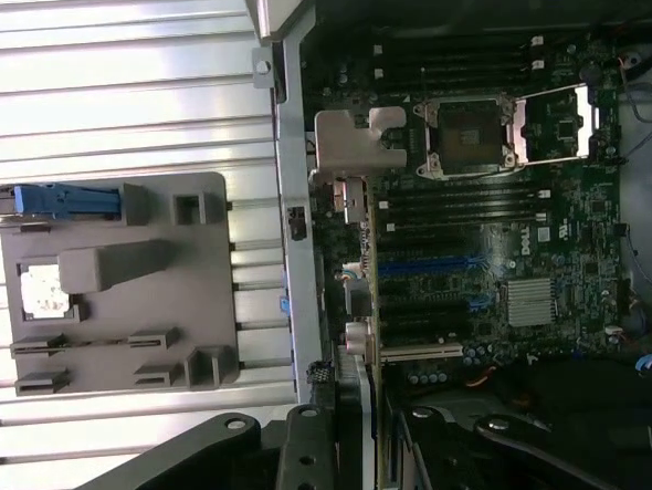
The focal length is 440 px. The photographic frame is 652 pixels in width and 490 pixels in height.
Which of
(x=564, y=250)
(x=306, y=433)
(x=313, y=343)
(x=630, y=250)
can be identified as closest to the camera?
(x=306, y=433)

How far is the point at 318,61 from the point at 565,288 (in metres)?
0.315

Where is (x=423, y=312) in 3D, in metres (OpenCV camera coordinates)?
(0.093, 0.064, 0.412)

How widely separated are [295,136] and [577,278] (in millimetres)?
318

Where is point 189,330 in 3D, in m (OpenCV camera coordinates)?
(-0.134, 0.084, 0.428)

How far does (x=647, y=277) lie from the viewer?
420mm

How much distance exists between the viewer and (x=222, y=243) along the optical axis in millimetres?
424

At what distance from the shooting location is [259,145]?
421 mm

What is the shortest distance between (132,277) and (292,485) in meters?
0.308

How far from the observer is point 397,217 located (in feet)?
1.321

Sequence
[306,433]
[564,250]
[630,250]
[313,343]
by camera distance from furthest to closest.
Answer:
[564,250]
[630,250]
[313,343]
[306,433]

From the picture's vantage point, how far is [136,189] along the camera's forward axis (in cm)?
40.3

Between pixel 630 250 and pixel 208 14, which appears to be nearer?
pixel 630 250

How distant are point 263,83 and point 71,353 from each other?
0.335 metres

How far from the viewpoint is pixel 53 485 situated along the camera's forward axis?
0.444 meters

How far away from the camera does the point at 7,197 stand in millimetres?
271

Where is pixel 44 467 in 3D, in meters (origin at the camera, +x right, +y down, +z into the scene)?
(-0.289, 0.229, 0.443)

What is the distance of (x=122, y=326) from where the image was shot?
1.397 ft

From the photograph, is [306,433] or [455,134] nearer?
[306,433]

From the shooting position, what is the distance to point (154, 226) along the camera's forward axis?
422 mm

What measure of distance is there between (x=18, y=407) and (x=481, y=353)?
0.467m

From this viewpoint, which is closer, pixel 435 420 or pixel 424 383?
pixel 435 420
